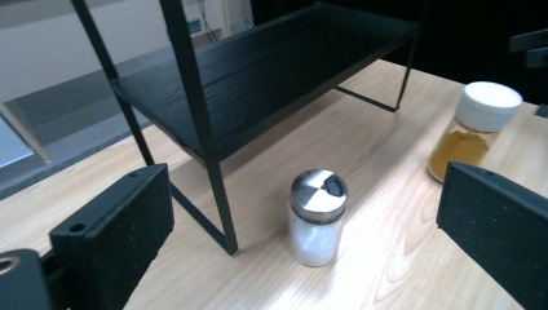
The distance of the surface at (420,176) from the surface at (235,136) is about 0.343 m.
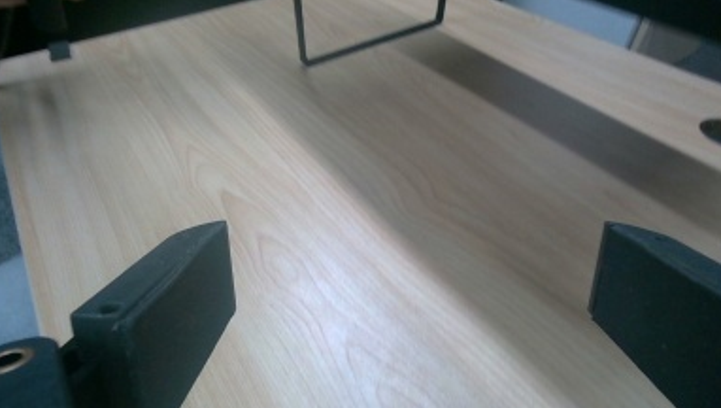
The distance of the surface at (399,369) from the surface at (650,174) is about 0.303 m.
